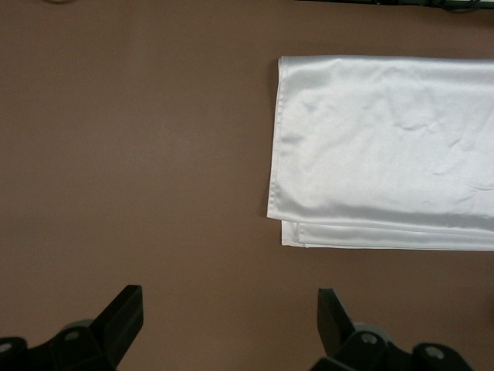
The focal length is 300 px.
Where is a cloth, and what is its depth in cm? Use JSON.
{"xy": [386, 148], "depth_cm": 56.8}
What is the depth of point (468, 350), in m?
0.59
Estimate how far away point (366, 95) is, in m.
0.56
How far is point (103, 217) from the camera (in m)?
0.60
